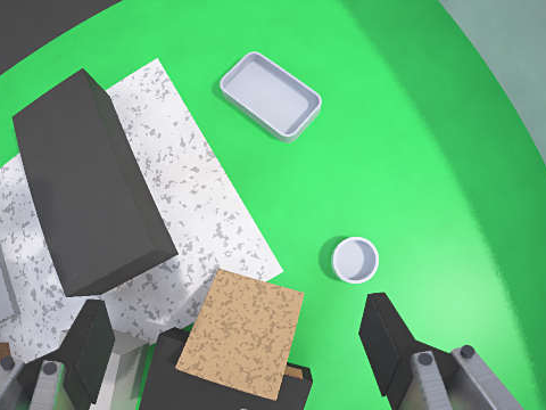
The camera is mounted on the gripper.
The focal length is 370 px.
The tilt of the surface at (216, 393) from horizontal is 0°.
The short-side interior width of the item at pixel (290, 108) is 4.8 centimetres.
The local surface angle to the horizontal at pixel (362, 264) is 0°.
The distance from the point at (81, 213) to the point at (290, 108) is 20.3 centimetres.
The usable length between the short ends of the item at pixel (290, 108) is 8.3 centimetres.
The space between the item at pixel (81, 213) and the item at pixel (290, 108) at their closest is 10.1 centimetres.
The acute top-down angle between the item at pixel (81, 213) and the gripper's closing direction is 64°.
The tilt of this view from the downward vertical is 11°.
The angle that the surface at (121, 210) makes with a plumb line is 90°.
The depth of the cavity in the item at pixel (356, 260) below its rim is 1.3 centimetres.
